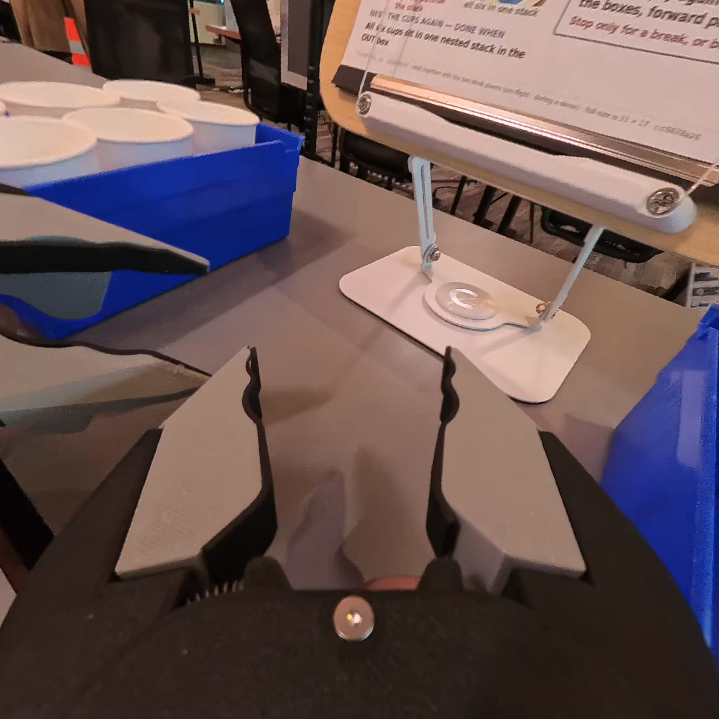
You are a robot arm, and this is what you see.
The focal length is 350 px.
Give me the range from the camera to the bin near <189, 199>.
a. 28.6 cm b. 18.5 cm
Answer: a
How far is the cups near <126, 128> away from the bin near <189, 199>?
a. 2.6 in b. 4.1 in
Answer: a
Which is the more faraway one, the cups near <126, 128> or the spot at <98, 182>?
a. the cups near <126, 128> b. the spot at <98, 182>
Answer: a
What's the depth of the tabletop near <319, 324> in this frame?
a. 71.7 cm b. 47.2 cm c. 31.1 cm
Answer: c
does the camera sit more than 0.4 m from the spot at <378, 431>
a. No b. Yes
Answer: a
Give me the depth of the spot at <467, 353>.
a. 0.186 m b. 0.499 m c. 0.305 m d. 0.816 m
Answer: c
